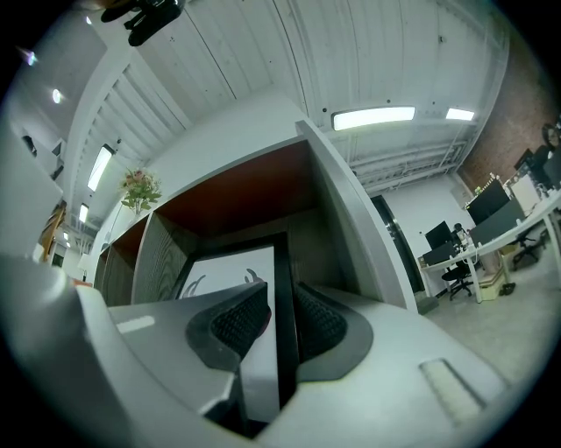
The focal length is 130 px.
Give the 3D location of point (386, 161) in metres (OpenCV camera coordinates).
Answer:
(2.000, -1.108, 2.011)

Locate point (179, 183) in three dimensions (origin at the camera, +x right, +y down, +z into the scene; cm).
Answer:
(-41.1, -14.6, 44.7)

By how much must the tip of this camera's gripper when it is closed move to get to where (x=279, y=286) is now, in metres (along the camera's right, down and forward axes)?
(0.005, 0.010, 0.010)

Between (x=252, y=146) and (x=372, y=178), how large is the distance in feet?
9.827

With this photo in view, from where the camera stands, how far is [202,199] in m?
0.162

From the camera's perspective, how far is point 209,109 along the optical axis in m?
1.090

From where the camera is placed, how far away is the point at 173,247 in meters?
0.183

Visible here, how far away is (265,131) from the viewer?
16.82 inches

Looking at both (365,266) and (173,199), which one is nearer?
(365,266)

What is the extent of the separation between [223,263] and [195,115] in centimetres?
177.8

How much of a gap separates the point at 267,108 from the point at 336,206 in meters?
0.744

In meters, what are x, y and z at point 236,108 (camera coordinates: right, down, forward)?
(-0.347, -0.862, 0.812)

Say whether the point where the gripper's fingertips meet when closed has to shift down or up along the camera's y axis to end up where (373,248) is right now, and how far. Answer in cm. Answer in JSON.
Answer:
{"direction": "up", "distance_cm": 3.8}

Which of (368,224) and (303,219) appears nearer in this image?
(368,224)

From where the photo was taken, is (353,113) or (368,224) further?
(353,113)

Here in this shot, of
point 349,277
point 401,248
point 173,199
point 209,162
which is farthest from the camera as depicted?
point 401,248

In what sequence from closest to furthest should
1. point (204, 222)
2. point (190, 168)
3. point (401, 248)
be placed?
1. point (204, 222)
2. point (190, 168)
3. point (401, 248)

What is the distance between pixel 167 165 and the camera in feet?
2.137

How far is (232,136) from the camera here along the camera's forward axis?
0.502 metres

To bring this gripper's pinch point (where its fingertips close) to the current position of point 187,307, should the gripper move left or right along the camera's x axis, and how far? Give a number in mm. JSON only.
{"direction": "left", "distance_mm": 43}

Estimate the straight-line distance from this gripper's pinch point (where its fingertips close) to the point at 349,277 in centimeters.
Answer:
7.8

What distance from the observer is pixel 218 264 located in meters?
0.146

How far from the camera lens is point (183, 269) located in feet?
0.504

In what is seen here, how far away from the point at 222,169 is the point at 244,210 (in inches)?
3.07

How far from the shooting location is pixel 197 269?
0.488ft

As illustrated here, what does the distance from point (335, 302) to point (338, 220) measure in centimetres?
6.4

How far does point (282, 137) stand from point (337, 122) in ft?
3.929
